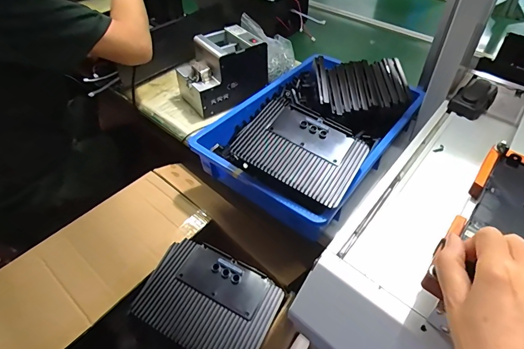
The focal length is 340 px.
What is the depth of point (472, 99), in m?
0.578
